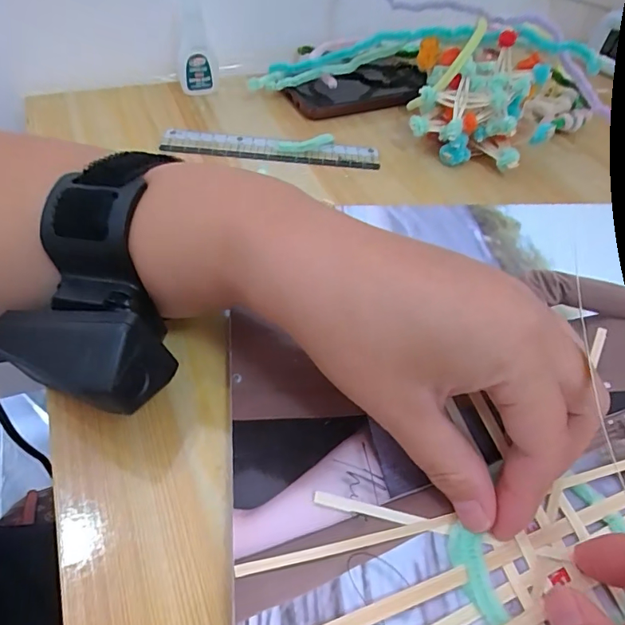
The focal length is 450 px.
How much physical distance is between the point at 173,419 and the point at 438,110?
0.291 meters

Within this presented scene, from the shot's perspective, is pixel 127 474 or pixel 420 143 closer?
pixel 127 474

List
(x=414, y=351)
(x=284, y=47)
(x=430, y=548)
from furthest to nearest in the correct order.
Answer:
1. (x=284, y=47)
2. (x=430, y=548)
3. (x=414, y=351)

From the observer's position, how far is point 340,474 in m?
0.181

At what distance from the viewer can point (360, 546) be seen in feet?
0.536

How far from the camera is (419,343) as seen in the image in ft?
0.467

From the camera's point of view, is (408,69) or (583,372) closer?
(583,372)

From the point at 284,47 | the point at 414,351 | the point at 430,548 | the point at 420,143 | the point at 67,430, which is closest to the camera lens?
the point at 414,351

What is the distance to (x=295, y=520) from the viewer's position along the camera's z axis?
0.547 feet

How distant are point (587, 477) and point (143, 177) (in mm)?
214

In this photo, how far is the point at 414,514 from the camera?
174 mm

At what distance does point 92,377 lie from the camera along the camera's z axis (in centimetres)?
15.7

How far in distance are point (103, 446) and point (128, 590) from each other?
0.056 meters

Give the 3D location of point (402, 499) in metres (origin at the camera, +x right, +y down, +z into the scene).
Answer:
(0.035, 0.073, 0.177)

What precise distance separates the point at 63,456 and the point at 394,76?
417 millimetres

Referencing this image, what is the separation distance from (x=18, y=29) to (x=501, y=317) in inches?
12.24

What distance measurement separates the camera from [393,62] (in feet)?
1.409

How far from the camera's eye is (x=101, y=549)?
6.47 inches

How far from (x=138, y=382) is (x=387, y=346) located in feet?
0.294

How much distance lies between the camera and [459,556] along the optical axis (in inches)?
6.43

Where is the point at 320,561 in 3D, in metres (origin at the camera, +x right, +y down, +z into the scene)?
(0.003, 0.087, 0.159)

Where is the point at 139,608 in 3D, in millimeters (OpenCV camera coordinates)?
(-58, 100, 153)

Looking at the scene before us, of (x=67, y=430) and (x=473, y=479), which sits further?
(x=67, y=430)
